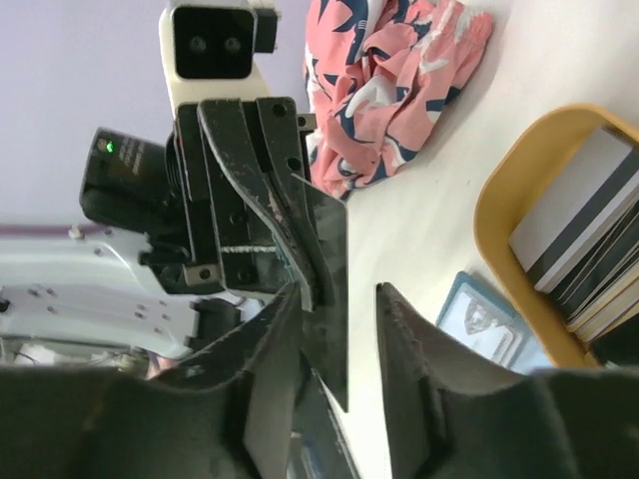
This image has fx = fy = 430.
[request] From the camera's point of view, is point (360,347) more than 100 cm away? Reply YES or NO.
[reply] NO
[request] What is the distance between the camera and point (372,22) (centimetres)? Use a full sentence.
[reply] Relative to the camera, point (372,22) sits at a depth of 47.0 cm.
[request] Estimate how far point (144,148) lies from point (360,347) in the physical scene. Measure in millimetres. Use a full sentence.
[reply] Measured point to point, point (360,347) and point (144,148) are 281 mm apart.
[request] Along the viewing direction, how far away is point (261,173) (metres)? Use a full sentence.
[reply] Relative to the camera, point (261,173) sits at a depth of 0.207 m.
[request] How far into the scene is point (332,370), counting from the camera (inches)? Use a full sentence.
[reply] The z-distance from the camera to point (332,370) is 6.6 in.
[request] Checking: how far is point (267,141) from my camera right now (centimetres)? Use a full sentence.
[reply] The camera sees point (267,141) at a depth of 22.0 cm.
